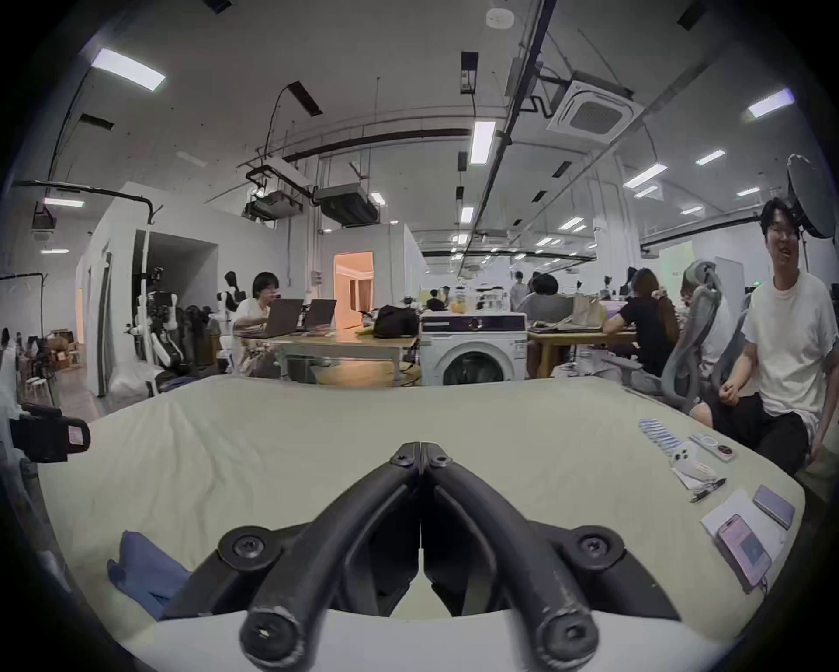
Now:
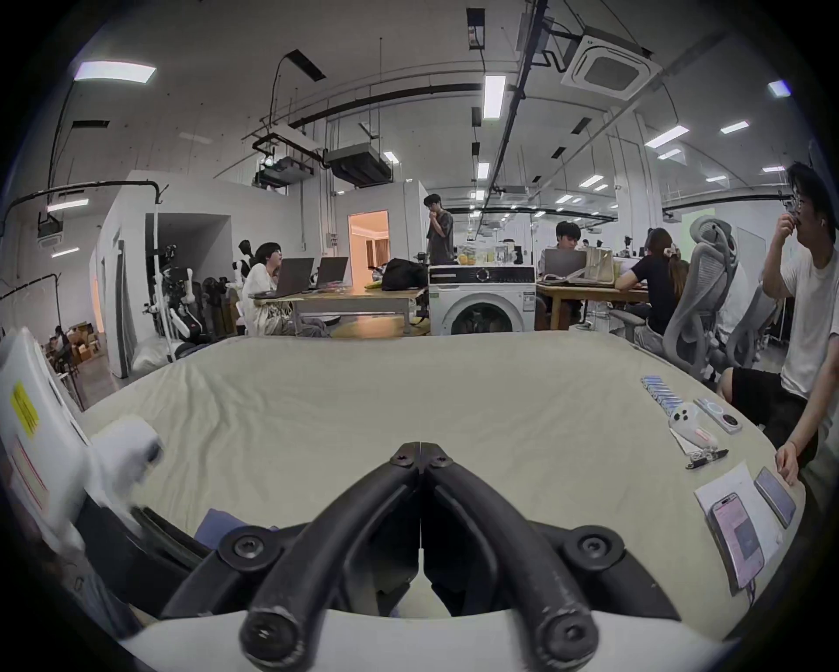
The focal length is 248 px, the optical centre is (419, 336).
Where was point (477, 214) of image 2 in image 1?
[459, 257]
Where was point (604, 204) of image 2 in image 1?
[582, 244]
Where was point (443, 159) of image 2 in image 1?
[428, 202]
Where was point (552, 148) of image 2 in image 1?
[533, 192]
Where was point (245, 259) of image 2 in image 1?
[231, 291]
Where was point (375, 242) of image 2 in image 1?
[358, 282]
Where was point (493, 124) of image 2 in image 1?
[479, 169]
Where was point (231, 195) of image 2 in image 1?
[220, 224]
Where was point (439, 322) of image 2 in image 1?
[431, 370]
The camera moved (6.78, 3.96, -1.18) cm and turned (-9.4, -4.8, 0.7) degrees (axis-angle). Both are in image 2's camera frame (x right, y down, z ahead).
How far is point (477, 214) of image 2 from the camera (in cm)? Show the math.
In image 1: (459, 257)
Lens distortion: too large to triangulate
Estimated depth ≈ 691.1 cm
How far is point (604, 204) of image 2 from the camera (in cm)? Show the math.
In image 1: (582, 244)
Lens distortion: too large to triangulate
Estimated depth ≈ 549.7 cm
